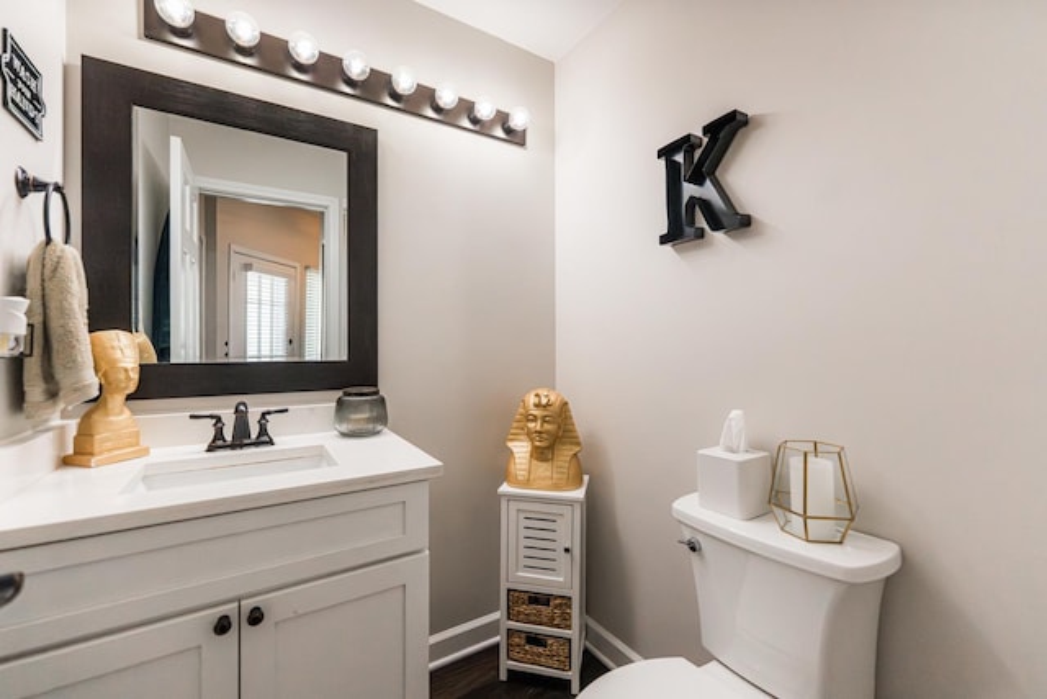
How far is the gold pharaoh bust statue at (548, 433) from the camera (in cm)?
164.1
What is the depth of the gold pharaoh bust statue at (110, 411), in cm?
113.2
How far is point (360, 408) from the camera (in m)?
1.446
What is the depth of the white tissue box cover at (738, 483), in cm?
110.9
